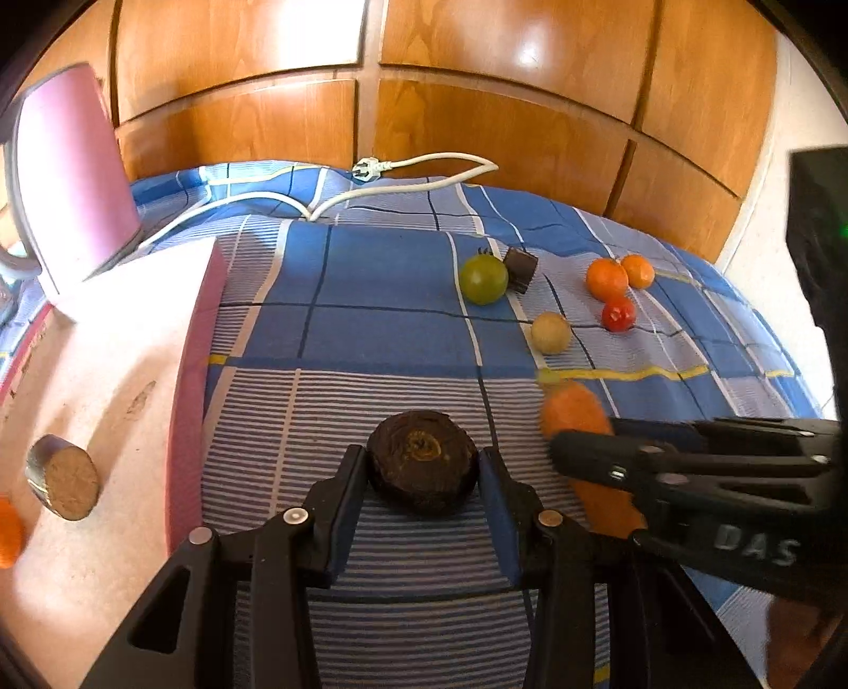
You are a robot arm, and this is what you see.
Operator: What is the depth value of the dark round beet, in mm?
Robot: 111 millimetres
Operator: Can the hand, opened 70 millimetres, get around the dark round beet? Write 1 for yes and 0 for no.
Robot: 1
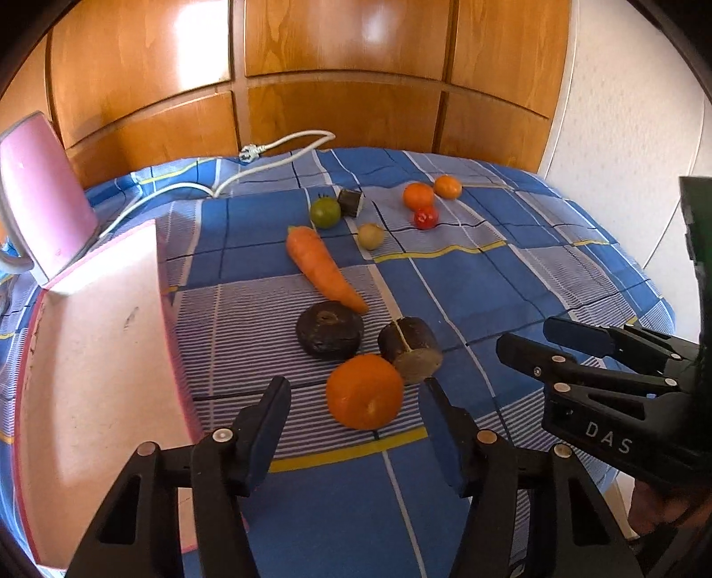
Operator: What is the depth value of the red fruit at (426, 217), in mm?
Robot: 276 millimetres
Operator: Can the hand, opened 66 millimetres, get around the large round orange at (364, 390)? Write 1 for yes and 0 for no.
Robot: 1
